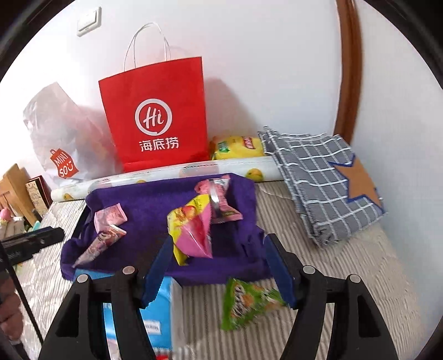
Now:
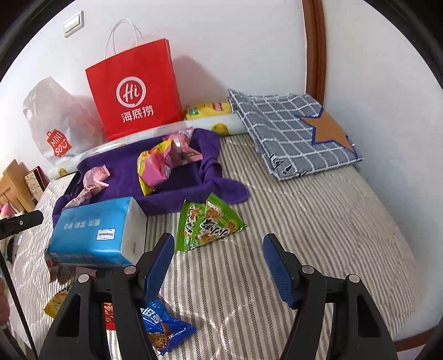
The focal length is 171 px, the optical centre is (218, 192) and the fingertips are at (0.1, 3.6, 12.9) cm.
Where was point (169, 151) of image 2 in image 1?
[209, 216]
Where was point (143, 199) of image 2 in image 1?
[182, 276]
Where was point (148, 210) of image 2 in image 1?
[184, 283]
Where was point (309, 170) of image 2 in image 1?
[346, 235]
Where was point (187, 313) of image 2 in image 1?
out of view
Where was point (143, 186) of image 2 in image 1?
[177, 253]
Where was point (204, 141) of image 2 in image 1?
[242, 195]
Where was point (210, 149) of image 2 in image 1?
[248, 205]
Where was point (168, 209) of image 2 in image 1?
[208, 283]
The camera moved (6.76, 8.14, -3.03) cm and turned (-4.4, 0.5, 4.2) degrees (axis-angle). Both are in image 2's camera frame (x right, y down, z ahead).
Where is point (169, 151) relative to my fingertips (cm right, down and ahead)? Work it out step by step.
In image 1: (209, 216)
Lens distortion: small
Corrected for the turn = (209, 216) rotated by (4.4, -0.5, -4.2) degrees = (209, 203)
Parallax in y = 203 - 151 = 52 px
Pixels from centre = 203 - 192 = 11 px
Depth = (focal length * move down - pixels from centre * move ahead) / parallax = (171 * 8.14 - 11 * (-3.03)) / 52 = (1391.94 - (-33.33)) / 52 = 1425.27 / 52 = 27.4 cm
Right of the camera ~ -8.3 cm
Down from the camera ~ -6.9 cm
Offset = (right, down, depth) - fingertips = (-8.3, -6.9, 27.4) - (0.1, 3.6, 12.9) = (-8.4, -10.5, 14.5) cm
Would the fingertips close on that exact spot? no
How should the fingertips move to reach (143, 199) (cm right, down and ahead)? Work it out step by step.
In image 1: (182, 276)
Lens distortion: too large to triangulate
Depth by eye ~ 22.6 cm
Right of the camera ~ -10.6 cm
Down from the camera ~ 1.0 cm
Offset = (right, down, depth) - fingertips = (-10.6, 1.0, 22.6) - (0.1, 3.6, 12.9) = (-10.7, -2.6, 9.7) cm
Would the fingertips close on that exact spot? no
